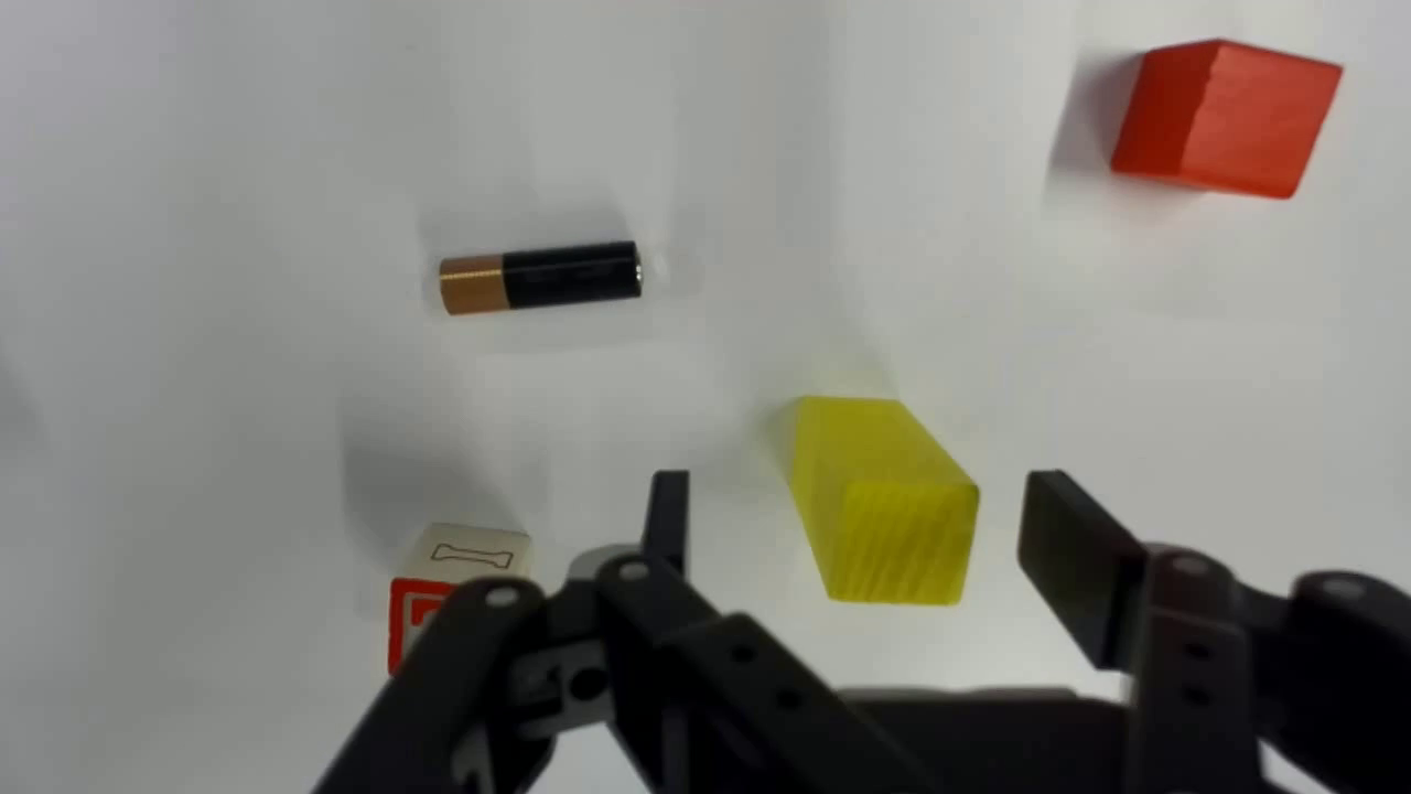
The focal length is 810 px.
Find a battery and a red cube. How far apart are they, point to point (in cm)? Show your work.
Battery: at (540, 278), depth ≈ 18.7 cm
Red cube: at (1246, 121), depth ≈ 17.0 cm
Difference in the image plane ≈ 15.4 cm
Depth difference = 18.7 - 17.0 = 1.7 cm
Total distance = sqrt(difference in the image plane^2 + depth difference^2) = sqrt(15.4^2 + 1.7^2) = 15.5 cm
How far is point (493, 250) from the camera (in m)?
0.196
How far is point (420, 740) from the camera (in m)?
0.088
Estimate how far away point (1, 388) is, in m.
0.201
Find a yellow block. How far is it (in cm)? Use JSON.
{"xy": [898, 529], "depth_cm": 15.8}
